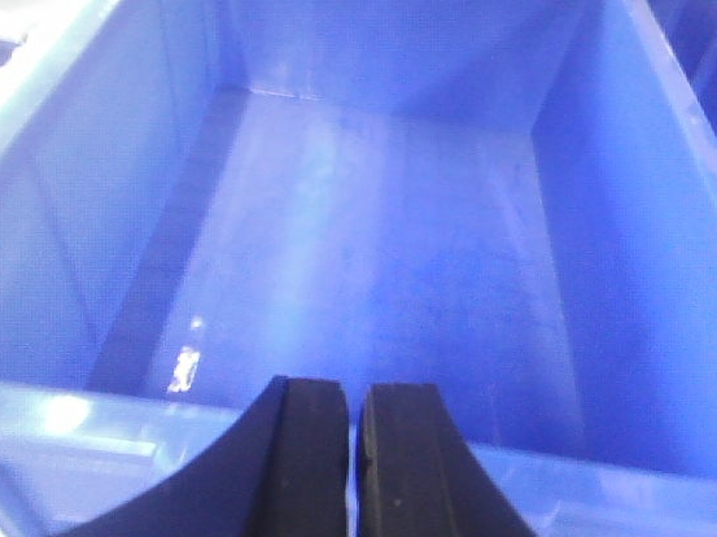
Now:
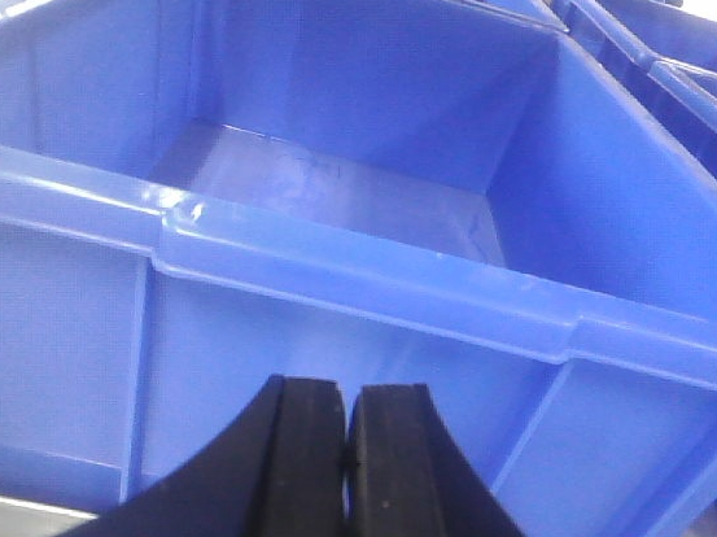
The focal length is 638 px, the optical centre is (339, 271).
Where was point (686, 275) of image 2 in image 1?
[712, 329]
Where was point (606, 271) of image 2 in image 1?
[639, 283]
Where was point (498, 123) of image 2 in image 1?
[540, 61]
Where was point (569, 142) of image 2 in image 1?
[611, 110]
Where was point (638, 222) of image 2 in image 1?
[672, 243]
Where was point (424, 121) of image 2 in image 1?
[459, 66]
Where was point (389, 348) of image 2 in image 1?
hidden
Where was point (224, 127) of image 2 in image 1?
[252, 92]
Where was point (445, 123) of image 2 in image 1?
[482, 66]
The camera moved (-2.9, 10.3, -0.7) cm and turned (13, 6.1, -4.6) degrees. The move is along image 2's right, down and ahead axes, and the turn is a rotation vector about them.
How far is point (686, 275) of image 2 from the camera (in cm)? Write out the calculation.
Same point in image 1: (712, 329)
Lens distortion: small
Without the rotation = (712, 329) rotated by (-13, -6.1, 4.6) degrees = (631, 501)
Disparity in y = 501 − 275 = 226 px
Pixels from centre = 501 − 271 = 230 px
Depth = (focal length × move down − pixels from centre × move ahead) ÷ disparity = (638 × 10.3 − 230 × (-0.7)) ÷ 226 = (6571.4 − (-161)) ÷ 226 = 6732.4 ÷ 226 = 29.8 cm
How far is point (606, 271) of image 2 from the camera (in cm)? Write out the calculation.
Same point in image 1: (639, 283)
Lens distortion: small
Without the rotation = (639, 283) rotated by (-13, -6.1, 4.6) degrees = (560, 449)
Disparity in y = 449 − 271 = 178 px
Pixels from centre = 449 − 271 = 178 px
Depth = (focal length × move down − pixels from centre × move ahead) ÷ disparity = (638 × 10.3 − 178 × (-0.7)) ÷ 178 = (6571.4 − (-124.6)) ÷ 178 = 6696 ÷ 178 = 37.6 cm
